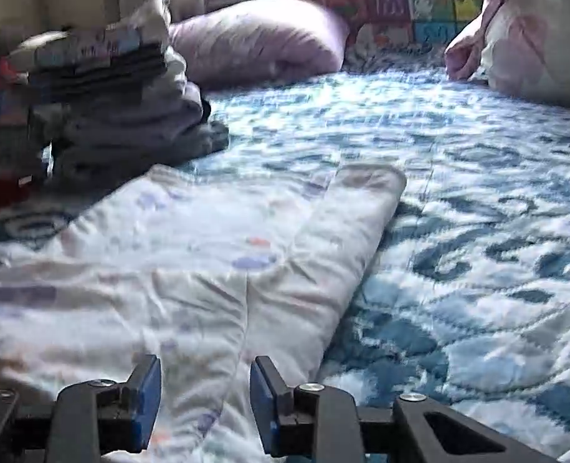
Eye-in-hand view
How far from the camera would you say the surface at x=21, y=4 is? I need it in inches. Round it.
75 in, roughly.
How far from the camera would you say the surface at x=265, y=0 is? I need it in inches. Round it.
61 in, roughly.
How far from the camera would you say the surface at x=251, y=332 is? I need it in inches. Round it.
9 in, roughly.
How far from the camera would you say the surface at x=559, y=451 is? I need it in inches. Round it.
6 in, roughly.
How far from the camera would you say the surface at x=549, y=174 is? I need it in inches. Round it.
18 in, roughly.
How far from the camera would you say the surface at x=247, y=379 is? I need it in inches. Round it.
7 in, roughly.
